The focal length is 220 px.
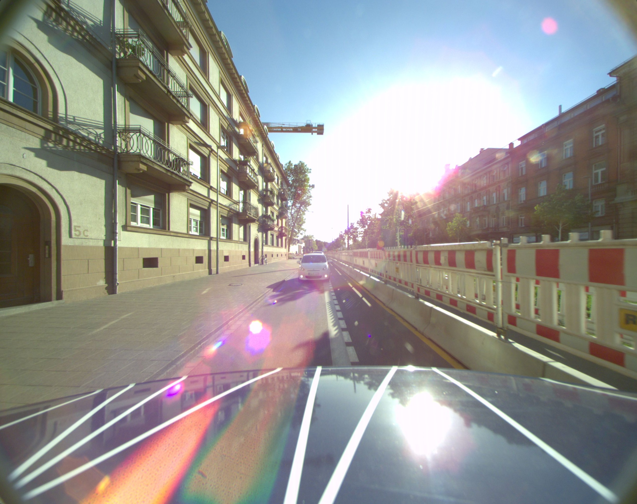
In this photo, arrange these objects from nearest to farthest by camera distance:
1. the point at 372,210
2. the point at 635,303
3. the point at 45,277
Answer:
the point at 635,303 < the point at 45,277 < the point at 372,210

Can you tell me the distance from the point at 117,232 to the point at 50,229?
1891mm

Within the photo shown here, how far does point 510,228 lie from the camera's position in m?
34.2

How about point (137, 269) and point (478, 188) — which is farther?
point (478, 188)

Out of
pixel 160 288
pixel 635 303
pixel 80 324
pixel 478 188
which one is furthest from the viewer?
pixel 478 188

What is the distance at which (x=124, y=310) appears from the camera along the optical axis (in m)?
6.03

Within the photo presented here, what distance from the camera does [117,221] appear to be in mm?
7661

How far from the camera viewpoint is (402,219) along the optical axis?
13.3m

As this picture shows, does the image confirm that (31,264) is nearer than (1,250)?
Yes

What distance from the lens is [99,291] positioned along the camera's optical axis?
7017 mm

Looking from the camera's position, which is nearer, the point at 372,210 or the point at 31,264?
the point at 31,264

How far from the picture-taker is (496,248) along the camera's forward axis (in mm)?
37328

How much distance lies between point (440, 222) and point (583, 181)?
3034 cm

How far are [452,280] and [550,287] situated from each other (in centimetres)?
137

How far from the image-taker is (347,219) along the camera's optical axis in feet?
127

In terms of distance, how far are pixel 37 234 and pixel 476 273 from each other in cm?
968

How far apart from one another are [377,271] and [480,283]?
16.3 feet

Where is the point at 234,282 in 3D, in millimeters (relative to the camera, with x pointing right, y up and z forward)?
(-4360, -1439, 11373)

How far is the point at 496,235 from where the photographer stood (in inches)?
1439

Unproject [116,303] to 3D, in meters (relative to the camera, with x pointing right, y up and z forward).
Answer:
(-6.19, -1.48, 6.82)

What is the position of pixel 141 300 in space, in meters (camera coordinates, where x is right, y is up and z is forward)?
(-5.77, -1.48, 7.22)

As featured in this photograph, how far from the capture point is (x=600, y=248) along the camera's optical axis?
2376cm

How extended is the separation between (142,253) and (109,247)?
4.41 ft
